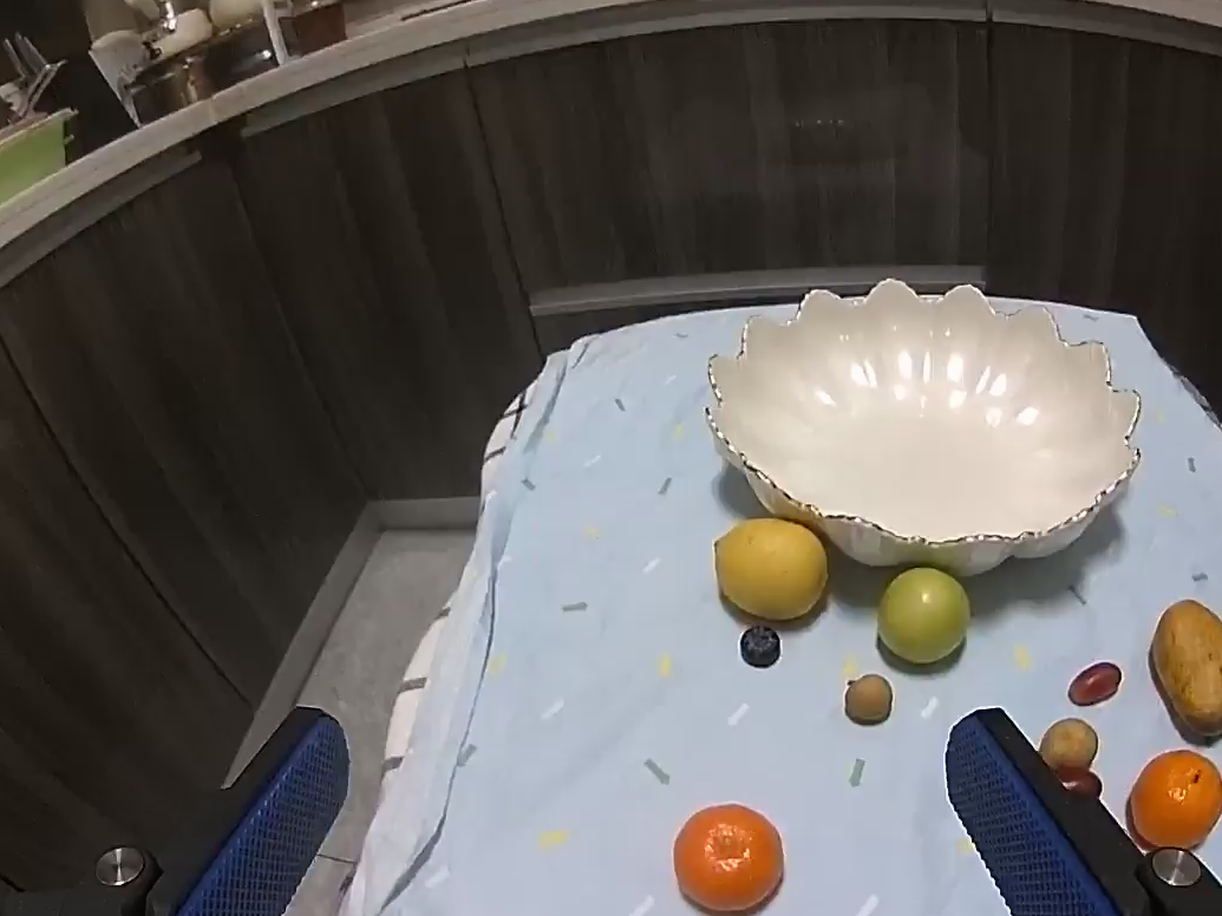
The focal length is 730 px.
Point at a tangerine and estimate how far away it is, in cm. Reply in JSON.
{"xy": [730, 863], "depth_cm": 26.1}
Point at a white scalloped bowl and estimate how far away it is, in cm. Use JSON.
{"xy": [914, 426], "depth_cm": 49.7}
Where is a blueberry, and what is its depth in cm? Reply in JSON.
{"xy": [757, 645], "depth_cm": 37.0}
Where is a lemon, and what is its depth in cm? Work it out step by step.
Pixel: (770, 564)
Edges: (716, 569), (827, 569)
Size in the image = 827 - 716 = 111 px
Real size ≈ 5.8 cm
Depth = focal length × real size / size in the image = 730 × 5.8 / 111 = 38.1 cm
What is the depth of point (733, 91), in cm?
69.2
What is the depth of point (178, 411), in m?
0.746
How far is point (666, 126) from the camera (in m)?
0.730
